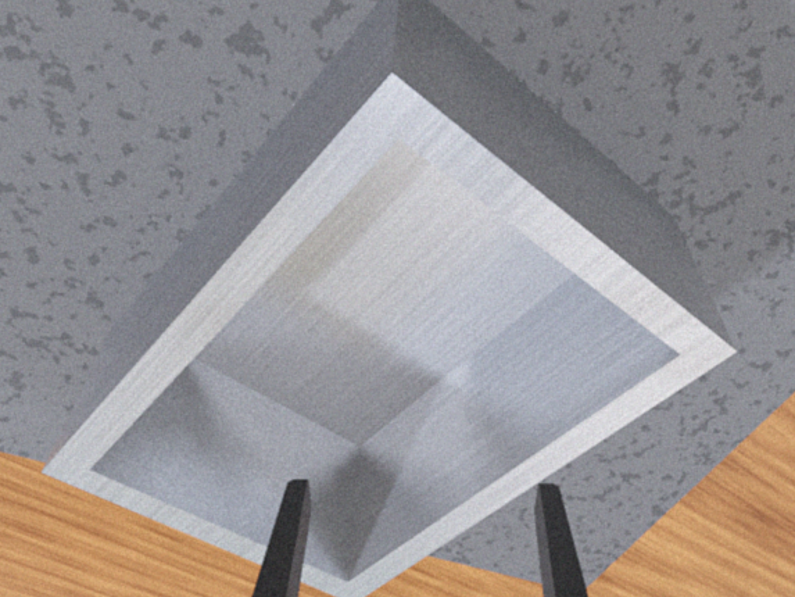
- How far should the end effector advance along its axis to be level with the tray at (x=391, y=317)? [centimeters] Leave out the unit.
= 6.8
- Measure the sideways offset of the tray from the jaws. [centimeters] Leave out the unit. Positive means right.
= -1.0
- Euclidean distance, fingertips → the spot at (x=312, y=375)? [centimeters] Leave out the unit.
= 8.4
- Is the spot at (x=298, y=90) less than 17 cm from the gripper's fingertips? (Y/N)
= Y.
